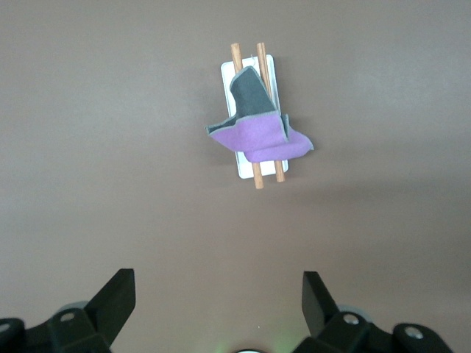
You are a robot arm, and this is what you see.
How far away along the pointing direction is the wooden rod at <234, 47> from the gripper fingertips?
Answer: ~12.3 inches.
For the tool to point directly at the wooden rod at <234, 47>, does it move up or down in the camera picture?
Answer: Up.
